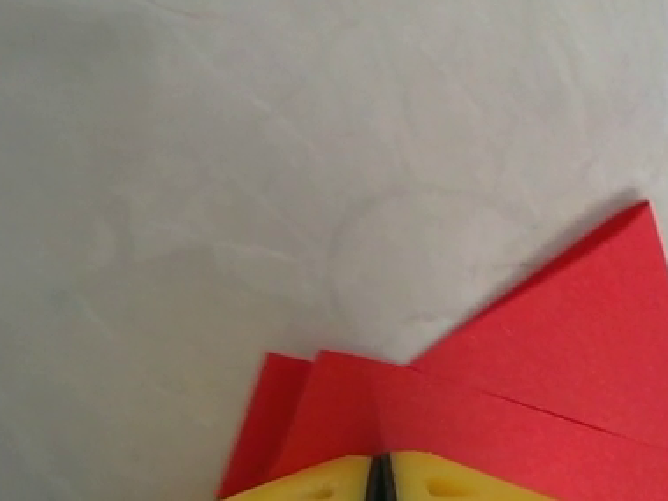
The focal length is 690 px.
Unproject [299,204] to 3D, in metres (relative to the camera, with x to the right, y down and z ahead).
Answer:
(-0.004, -0.005, 0.083)

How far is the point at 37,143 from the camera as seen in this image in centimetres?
7.0

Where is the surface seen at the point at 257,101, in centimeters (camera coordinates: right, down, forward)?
(-0.9, -1.7, 7.8)

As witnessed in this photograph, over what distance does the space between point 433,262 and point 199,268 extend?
0.031 metres

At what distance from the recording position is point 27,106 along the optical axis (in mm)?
69

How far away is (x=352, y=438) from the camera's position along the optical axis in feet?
0.299

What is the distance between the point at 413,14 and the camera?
0.084 m

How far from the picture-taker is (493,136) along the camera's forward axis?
0.302ft

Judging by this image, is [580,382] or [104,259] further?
[580,382]

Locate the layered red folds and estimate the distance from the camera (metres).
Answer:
[575, 364], 0.106 metres

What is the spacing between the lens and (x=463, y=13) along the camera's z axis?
87 millimetres

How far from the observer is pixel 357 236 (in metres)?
0.087

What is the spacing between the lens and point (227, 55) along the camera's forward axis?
76 mm

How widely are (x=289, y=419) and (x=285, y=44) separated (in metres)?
0.046

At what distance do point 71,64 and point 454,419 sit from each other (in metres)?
0.067

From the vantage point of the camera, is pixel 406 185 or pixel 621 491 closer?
pixel 406 185

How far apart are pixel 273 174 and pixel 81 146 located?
2.1 centimetres

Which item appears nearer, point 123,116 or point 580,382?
point 123,116
